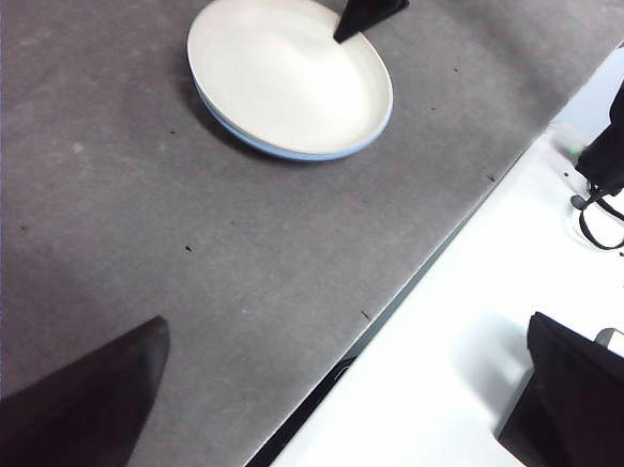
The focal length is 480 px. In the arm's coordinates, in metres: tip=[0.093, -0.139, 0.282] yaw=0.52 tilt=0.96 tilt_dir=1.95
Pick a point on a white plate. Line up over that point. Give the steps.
White plate: at (310, 97)
Where the gripper would land: (277, 462)
Offset right in the picture: about 0.004 m
Offset up in the picture: about 0.337 m
Picture right, in the arm's axes = (cos(yaw), sin(yaw)) = (cos(0.52), sin(0.52)) = (0.868, 0.497)
Picture up, in the arm's axes = (-sin(yaw), cos(yaw)) = (-0.497, 0.868)
Move = offset right * picture right + offset up * picture up = 0.004 * (0.868, 0.497) + 0.337 * (-0.497, 0.868) = (-0.164, 0.295) m
Target = tip + move = (0.093, -0.139) + (-0.164, 0.295) = (-0.071, 0.156) m
Distance to move = sqrt((-0.164)^2 + 0.295^2) = 0.338 m
Lined up to begin with (within 0.02 m)? 0.338 >= 0.02, so no
